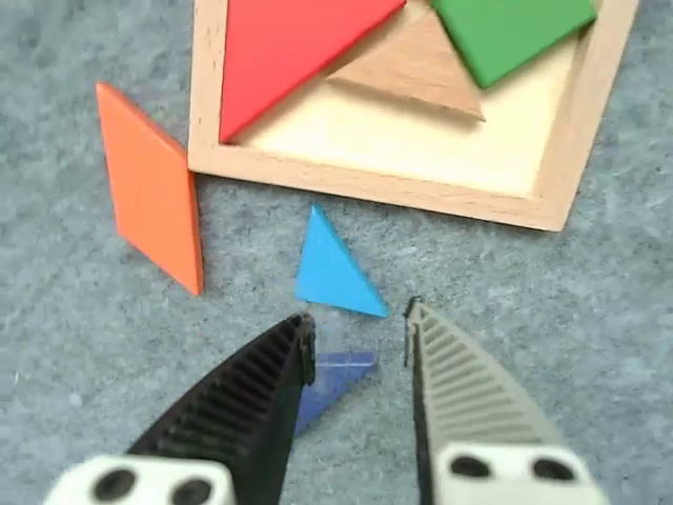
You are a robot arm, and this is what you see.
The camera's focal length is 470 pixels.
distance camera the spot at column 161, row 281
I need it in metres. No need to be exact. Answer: That's 0.18m.
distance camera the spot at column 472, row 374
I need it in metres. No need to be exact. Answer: That's 0.10m.
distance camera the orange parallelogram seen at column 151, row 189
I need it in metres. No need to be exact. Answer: That's 0.15m.
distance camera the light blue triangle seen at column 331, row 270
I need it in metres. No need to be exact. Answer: That's 0.16m.
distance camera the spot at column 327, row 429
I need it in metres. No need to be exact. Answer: That's 0.20m.
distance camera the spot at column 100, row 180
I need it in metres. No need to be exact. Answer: That's 0.16m.
